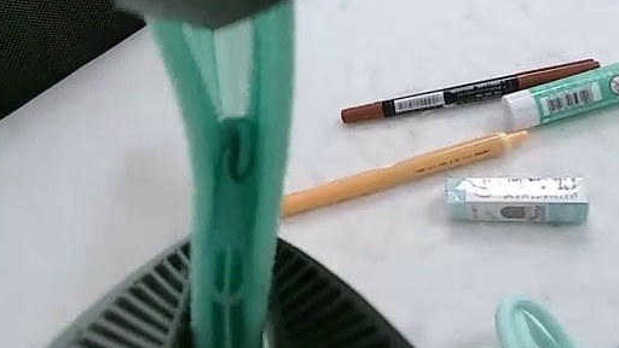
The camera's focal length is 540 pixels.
Question: Set the gripper width for the eraser: how wide is it in centimeters?
Answer: approx. 2.0 centimetres

Question: How distant is the brown pen @ (473,92) from the eraser @ (515,198) in centimeters?
Answer: approx. 7.7 centimetres

Question: Need the closer of the eraser and the brown pen to the camera.
Answer: the eraser

Question: Estimate depth: the orange pencil. Measure in centimeters.
Answer: approx. 29.0 centimetres

